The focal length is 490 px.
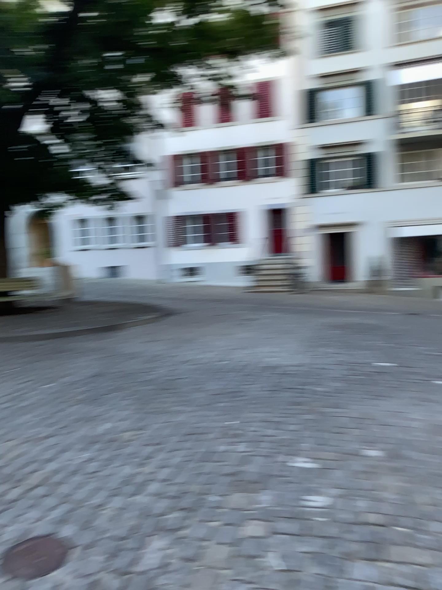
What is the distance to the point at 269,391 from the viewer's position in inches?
181

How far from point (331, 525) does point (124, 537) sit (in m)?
0.98

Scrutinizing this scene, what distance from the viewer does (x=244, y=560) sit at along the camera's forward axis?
6.88 ft

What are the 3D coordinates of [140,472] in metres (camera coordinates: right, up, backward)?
(-0.48, -1.10, -2.93)

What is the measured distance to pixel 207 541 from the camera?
2232 millimetres

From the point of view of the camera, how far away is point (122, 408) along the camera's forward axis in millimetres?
4184

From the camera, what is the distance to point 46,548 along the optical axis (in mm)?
2197

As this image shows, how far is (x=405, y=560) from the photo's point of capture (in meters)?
2.08

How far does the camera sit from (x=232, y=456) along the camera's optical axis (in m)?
3.14

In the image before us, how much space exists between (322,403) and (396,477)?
140 cm

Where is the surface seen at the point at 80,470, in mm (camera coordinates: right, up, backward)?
(-852, -1108, -2979)

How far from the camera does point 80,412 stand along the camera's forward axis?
13.4ft

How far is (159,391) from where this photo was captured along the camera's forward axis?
466 cm

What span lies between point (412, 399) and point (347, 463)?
5.31 feet

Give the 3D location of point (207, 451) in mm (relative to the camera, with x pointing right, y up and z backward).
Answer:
(-85, -1076, -3217)
